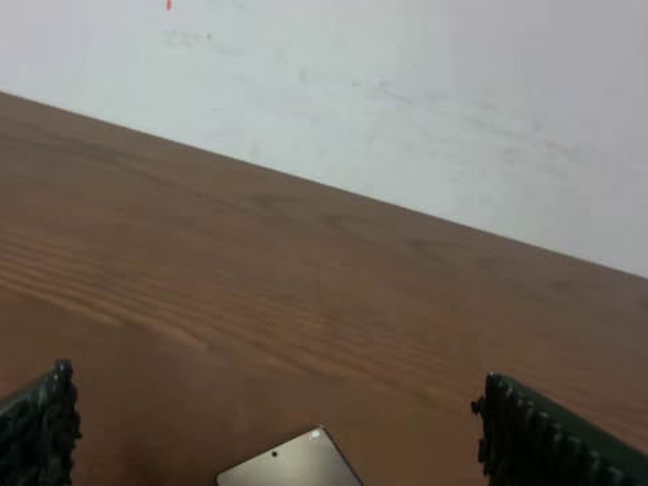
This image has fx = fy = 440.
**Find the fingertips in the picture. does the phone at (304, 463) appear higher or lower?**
lower

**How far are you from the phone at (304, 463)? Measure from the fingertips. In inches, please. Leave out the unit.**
7.2

